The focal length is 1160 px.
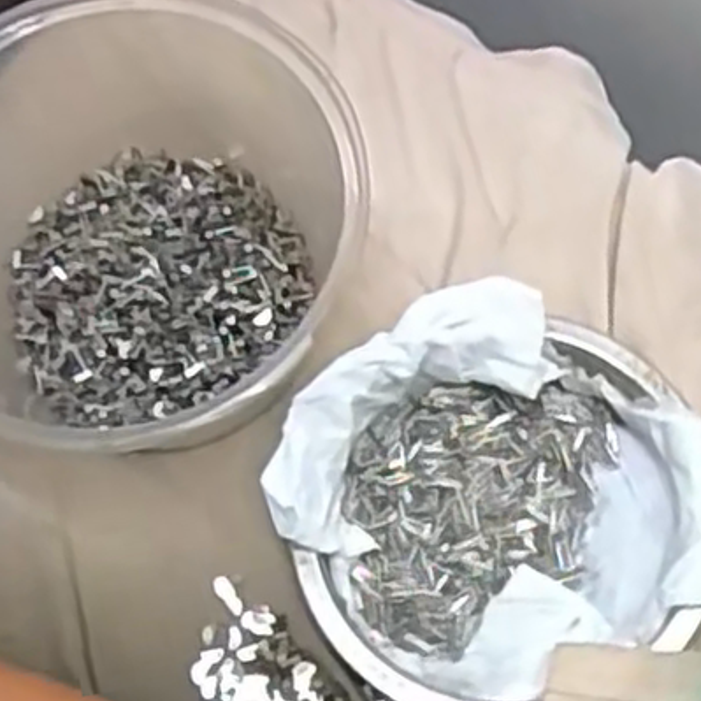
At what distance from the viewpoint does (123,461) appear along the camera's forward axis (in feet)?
1.219

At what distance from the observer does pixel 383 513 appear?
1.196 feet

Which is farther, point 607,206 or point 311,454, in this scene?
point 607,206

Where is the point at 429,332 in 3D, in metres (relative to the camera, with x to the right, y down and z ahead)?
(0.024, -0.005, 0.355)

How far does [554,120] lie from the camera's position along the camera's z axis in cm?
41.6

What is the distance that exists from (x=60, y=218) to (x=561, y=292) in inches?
6.64

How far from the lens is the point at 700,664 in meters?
0.313

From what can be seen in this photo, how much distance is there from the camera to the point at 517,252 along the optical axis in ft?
1.288

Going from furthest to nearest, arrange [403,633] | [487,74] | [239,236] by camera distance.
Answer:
1. [487,74]
2. [239,236]
3. [403,633]

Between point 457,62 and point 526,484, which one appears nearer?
point 526,484

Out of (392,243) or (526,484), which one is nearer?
(526,484)

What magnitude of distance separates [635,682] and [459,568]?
0.218ft

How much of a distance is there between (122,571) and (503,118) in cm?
20.6

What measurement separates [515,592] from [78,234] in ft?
0.601

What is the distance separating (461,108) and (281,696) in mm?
217

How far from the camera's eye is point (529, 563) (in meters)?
0.352

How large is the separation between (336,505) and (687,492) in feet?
0.340

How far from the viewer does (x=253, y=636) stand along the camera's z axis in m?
0.350

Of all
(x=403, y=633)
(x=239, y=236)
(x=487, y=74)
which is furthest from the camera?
(x=487, y=74)

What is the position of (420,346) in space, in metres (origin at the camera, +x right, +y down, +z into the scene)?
(0.022, -0.001, 0.355)

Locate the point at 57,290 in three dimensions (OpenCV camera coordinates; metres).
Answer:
(-0.097, -0.020, 0.386)

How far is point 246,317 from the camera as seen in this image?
0.379 m

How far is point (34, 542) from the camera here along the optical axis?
1.199 feet
